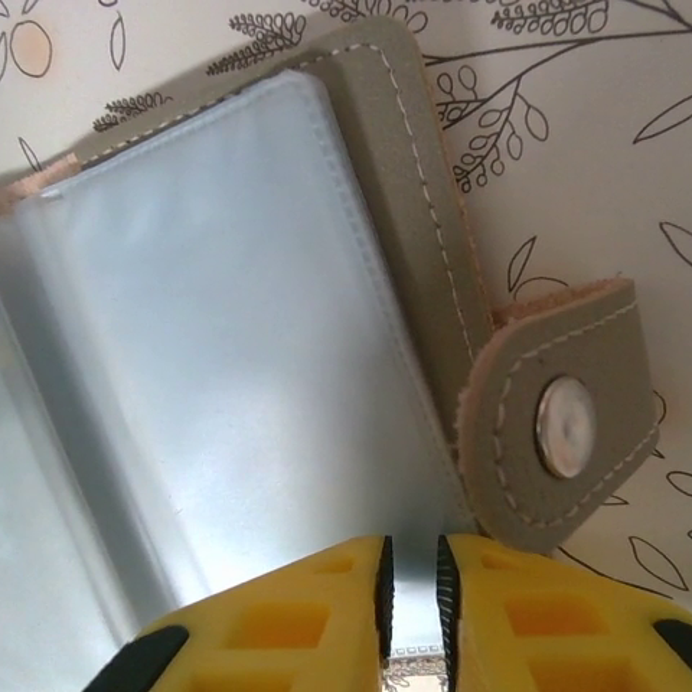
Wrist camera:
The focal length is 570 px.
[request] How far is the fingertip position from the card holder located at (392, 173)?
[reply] 6.1 cm
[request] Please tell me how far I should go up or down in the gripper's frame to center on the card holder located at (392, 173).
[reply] 6.0 cm up
